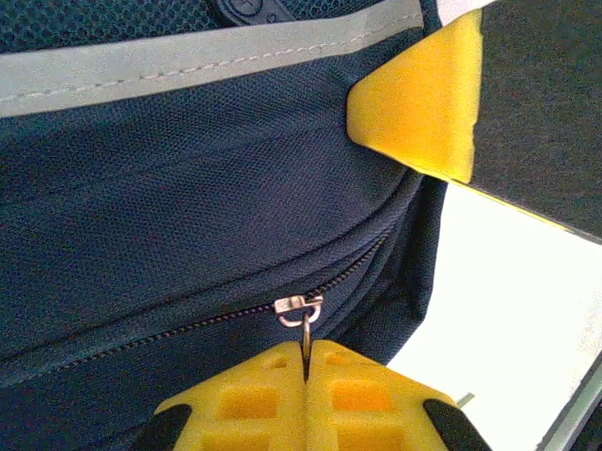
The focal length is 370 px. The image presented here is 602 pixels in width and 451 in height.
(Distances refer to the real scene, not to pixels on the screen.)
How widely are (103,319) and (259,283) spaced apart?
0.039 metres

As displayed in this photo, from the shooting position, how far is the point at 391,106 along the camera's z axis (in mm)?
89

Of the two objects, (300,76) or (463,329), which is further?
(463,329)

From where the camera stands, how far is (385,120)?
9.1cm

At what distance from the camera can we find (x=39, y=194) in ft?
0.250

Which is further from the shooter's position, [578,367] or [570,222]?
[578,367]

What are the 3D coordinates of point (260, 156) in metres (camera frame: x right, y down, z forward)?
(-0.010, -0.017, 0.094)

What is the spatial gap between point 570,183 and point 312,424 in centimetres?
6.5

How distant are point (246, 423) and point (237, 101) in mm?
67

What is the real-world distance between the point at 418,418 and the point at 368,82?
0.076 meters

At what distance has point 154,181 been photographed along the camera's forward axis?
0.279 feet

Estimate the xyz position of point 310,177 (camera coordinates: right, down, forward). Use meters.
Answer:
(0.003, -0.013, 0.101)

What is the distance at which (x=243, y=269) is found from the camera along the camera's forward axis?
99 mm

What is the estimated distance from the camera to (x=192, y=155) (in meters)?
0.087

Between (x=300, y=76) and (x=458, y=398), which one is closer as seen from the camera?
(x=300, y=76)

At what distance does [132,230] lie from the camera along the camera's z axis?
85 millimetres

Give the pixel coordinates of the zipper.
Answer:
(141, 338)

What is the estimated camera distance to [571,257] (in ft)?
1.047
